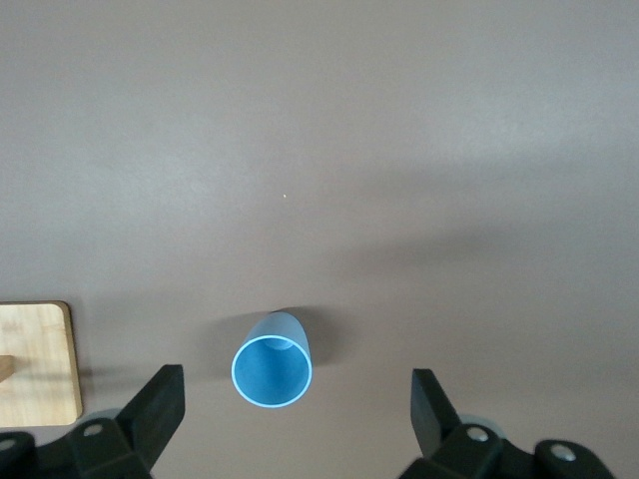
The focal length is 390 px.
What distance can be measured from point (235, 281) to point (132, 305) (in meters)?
0.131

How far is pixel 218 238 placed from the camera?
0.465m

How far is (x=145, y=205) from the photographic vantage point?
0.455 m

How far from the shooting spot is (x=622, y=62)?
44.8cm

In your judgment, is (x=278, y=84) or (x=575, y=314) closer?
(x=278, y=84)

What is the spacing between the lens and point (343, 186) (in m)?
0.460

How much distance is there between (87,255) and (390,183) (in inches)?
14.76

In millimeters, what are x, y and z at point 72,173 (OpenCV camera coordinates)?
(-291, -82, 446)

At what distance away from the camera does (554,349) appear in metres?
0.503

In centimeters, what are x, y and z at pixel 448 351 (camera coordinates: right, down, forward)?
(16.3, 14.0, 49.9)

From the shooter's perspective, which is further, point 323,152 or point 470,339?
point 470,339

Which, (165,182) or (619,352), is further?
(619,352)

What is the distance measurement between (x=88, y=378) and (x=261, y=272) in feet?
0.860

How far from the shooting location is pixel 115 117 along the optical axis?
1.437ft

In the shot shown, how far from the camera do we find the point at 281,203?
1.510 ft

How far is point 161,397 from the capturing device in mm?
131

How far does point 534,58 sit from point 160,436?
516 millimetres

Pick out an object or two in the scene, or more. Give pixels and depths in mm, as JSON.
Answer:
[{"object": "wooden board", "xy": [37, 361], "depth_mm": 472}]
